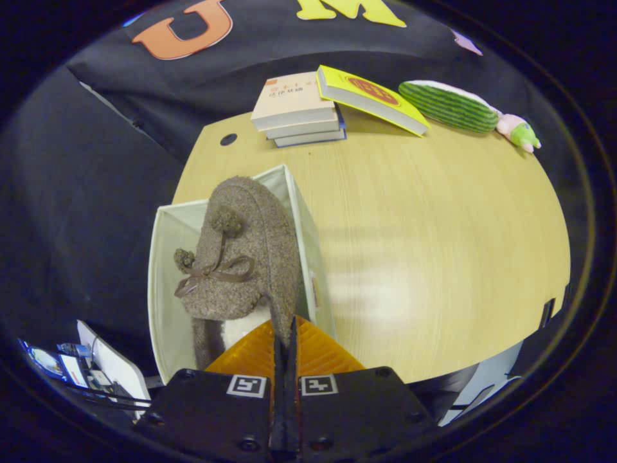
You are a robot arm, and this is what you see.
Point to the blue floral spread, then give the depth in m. The camera can't see the blue floral spread from here.
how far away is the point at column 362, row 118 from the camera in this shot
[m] Approximately 0.477 m
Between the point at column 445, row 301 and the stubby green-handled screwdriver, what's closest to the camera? This image doesn't seem to have a stubby green-handled screwdriver in it.
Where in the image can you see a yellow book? column 370, row 96
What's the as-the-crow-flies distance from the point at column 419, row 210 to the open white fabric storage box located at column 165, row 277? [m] Approximately 0.415 m
